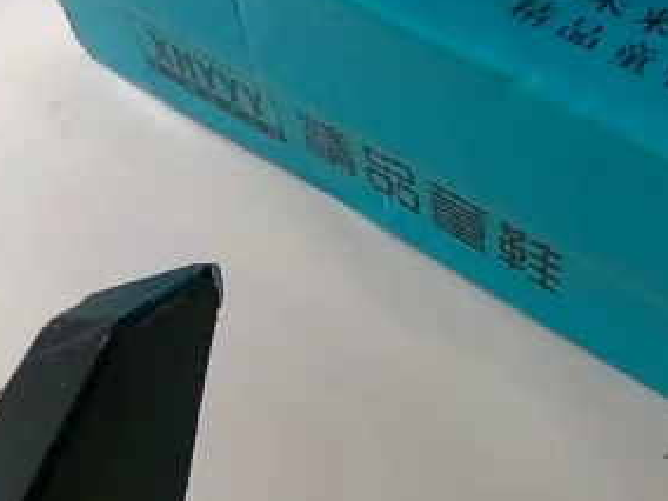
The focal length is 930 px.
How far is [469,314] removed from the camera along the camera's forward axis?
0.23 metres

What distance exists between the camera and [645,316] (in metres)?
0.18

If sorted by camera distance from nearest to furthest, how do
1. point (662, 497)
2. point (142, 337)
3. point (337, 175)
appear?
point (142, 337) < point (662, 497) < point (337, 175)

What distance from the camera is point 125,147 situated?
0.28 metres

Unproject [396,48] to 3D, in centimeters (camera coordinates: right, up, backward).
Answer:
(1.2, 3.8, -17.5)

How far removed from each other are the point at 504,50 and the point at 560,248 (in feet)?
0.15

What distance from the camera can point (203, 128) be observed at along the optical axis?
0.28 m

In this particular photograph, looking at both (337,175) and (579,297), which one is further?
(337,175)

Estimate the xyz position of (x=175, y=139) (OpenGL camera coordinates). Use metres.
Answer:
(-0.046, 0.032, -0.279)

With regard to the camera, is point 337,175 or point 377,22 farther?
point 337,175

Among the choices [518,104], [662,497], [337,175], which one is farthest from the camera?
[337,175]

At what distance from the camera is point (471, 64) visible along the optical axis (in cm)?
16.2

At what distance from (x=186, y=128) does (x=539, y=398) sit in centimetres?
13.3

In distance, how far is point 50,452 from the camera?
67 mm

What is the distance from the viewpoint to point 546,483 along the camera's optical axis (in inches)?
7.91

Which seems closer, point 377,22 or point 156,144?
point 377,22

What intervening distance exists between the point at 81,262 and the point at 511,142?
5.35 inches

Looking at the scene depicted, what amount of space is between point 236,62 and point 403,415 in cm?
9.4

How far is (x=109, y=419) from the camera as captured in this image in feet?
0.24

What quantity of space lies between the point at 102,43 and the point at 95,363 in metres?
0.23

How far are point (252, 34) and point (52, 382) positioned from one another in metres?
0.15

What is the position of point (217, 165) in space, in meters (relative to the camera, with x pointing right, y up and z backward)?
(-0.032, 0.024, -0.271)

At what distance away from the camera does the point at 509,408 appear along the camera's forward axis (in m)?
0.21
